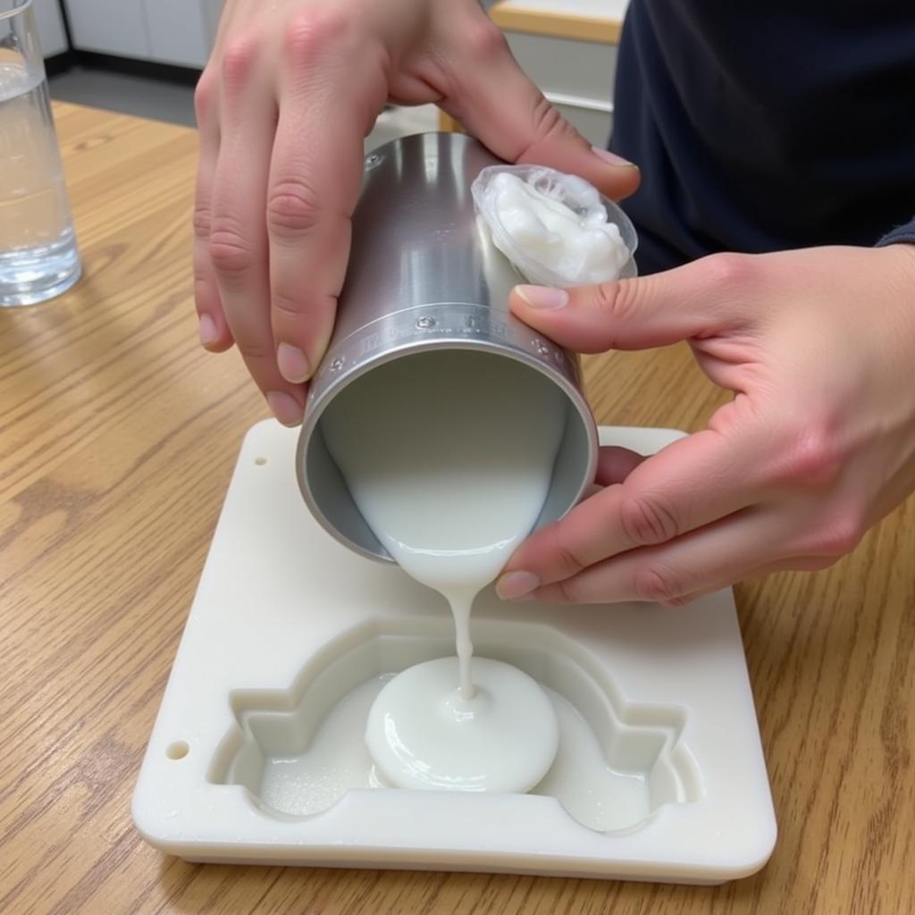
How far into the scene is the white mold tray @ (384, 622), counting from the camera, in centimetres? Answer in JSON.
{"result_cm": 49.5}
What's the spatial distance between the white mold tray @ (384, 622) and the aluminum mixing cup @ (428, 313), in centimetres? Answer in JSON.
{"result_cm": 12.0}
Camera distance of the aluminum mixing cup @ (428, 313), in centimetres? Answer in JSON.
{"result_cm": 42.0}
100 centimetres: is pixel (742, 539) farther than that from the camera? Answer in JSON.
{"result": false}
